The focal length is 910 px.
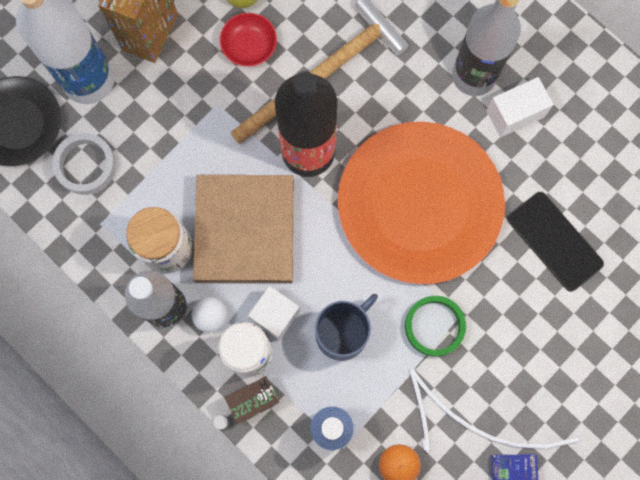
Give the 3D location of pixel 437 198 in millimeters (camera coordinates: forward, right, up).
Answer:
(1475, 191, 68)

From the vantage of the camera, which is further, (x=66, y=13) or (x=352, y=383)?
(x=352, y=383)

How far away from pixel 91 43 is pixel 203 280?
1.310ft

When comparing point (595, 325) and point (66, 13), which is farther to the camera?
point (595, 325)

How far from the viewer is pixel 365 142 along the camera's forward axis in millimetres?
1475

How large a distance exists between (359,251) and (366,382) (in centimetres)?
20.6

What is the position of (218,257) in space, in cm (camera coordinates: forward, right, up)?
(142.4, -15.9, -2.7)

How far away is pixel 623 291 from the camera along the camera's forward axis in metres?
1.449

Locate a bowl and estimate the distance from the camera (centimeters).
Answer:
(248, 39), 153.1 centimeters

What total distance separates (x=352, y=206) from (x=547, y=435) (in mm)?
470

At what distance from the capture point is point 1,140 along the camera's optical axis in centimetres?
149.7

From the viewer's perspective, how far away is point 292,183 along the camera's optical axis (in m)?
1.447

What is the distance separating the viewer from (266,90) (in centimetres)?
151.7

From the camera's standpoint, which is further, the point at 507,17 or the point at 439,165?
the point at 439,165

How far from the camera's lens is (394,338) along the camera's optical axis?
1.434 meters

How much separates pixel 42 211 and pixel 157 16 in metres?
0.366

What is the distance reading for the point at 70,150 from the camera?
4.907 feet

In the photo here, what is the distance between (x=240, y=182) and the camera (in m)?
1.448
